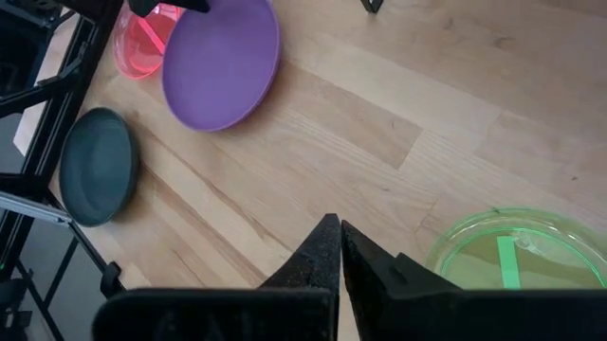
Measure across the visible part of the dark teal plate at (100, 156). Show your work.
Actual size: about 19.1 cm
Edges: (92, 225), (106, 108)
Apparent size = sqrt((106 - 92)^2 + (225 - 108)^2) = 118 px
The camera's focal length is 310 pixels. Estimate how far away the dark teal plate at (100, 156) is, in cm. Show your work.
Distance from the camera = focal length * actual size / apparent size = 310 * 19.1 / 118 = 50.2 cm
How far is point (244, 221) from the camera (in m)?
0.39
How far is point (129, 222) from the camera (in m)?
0.48
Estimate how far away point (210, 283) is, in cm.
40.4
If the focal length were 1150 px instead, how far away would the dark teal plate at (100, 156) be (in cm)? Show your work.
Distance from the camera = focal length * actual size / apparent size = 1150 * 19.1 / 118 = 186.1 cm
